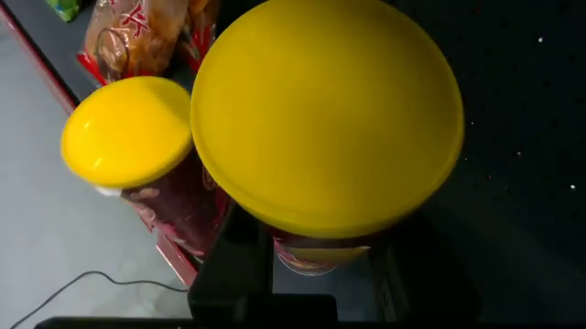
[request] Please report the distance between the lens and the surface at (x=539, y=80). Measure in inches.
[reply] 9.5 inches
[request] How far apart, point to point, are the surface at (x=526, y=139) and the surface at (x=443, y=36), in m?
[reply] 0.122 meters
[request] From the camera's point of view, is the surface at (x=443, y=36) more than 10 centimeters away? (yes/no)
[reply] Yes
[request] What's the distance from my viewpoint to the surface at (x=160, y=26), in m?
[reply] 0.387 meters
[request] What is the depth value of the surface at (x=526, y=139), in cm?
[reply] 27.6 centimeters
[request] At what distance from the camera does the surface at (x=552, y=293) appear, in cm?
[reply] 30.3 centimeters
